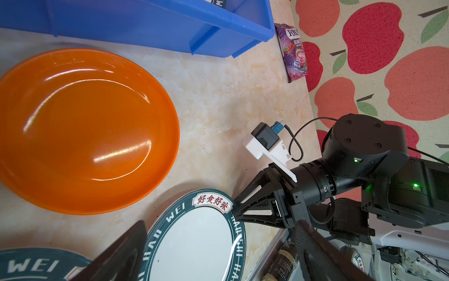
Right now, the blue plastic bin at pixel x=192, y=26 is 19.6cm from the gripper tips.
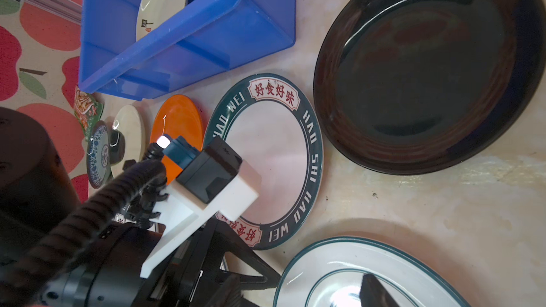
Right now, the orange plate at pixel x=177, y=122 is 32.9cm from the gripper tips.
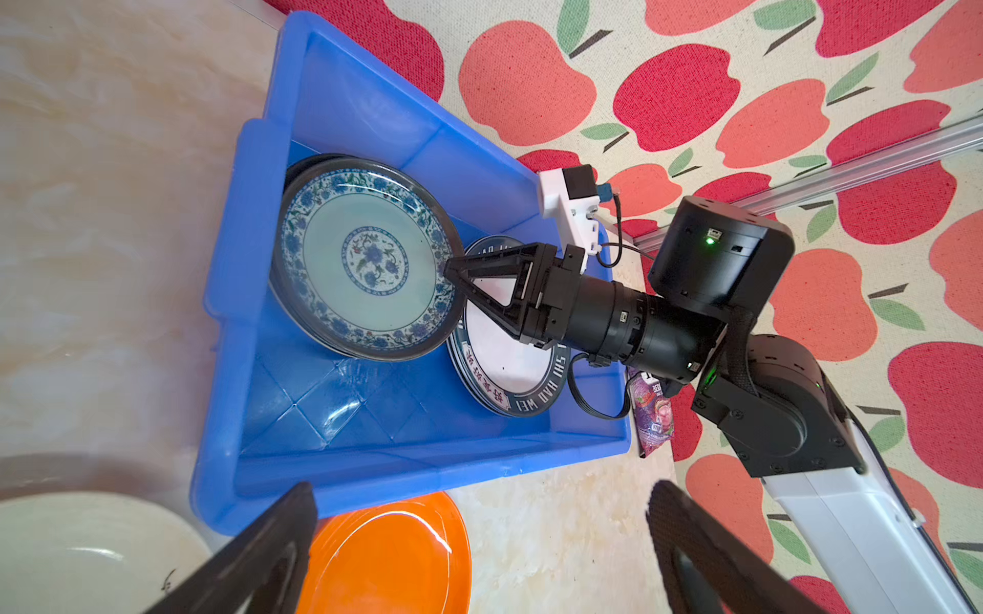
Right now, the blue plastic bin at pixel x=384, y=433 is 19.9cm from the gripper tips.
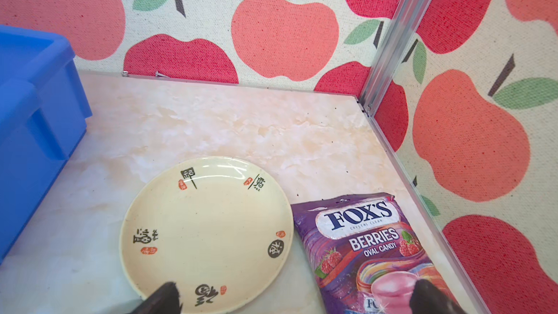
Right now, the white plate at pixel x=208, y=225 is 16.9cm from the gripper tips.
